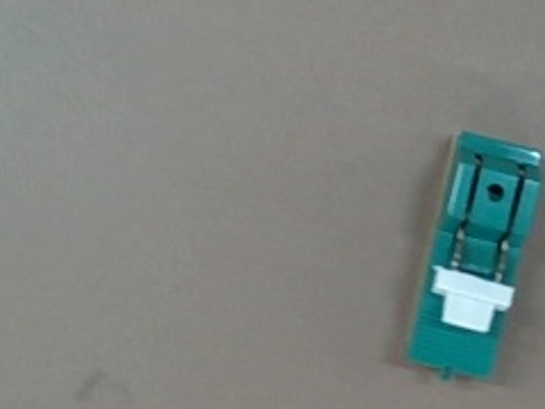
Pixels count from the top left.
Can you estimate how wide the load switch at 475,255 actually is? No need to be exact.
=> I'd put it at 2 inches.
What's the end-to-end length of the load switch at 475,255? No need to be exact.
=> Around 5 inches, longest side.
